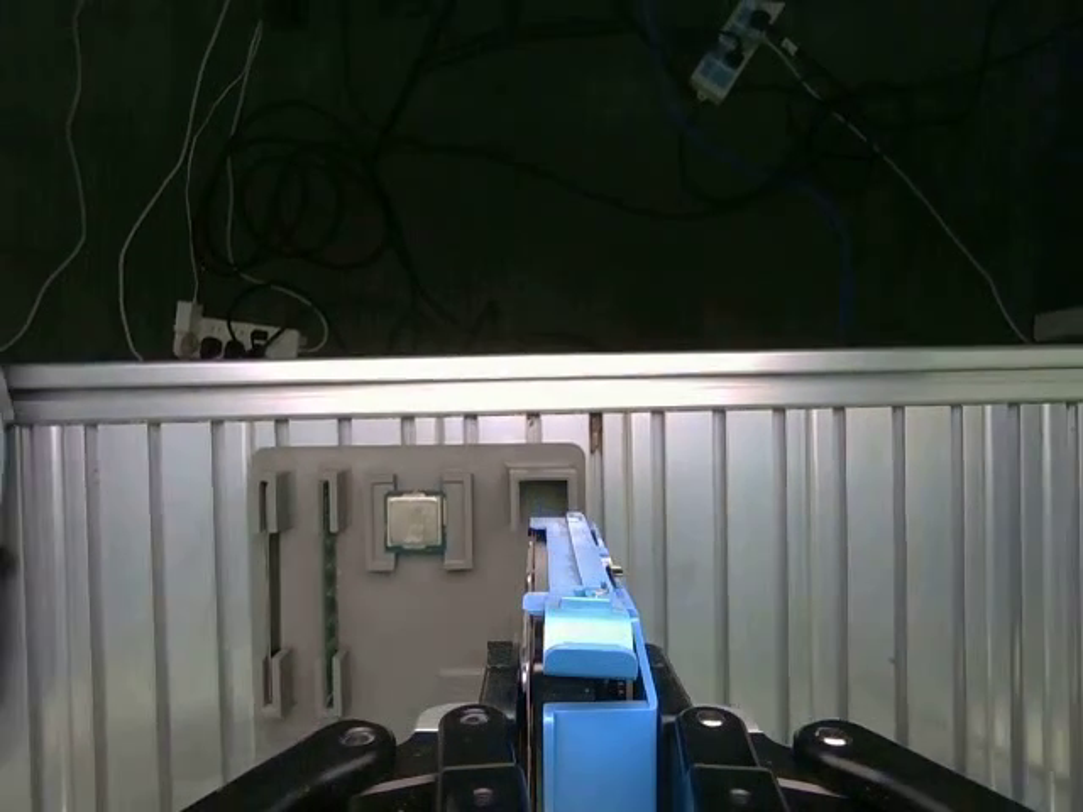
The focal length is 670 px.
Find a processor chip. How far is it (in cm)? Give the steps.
Position in the image: (415, 515)
Edges: (415, 493), (415, 552)
Span in pixels = 552 - 493 = 59 px
Real span ~ 3.6 cm
Depth = focal length * real span / span in pixels = 670 * 3.6 / 59 = 40.9 cm
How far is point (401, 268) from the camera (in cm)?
126.3
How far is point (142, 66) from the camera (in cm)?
125.2
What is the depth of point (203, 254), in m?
1.253
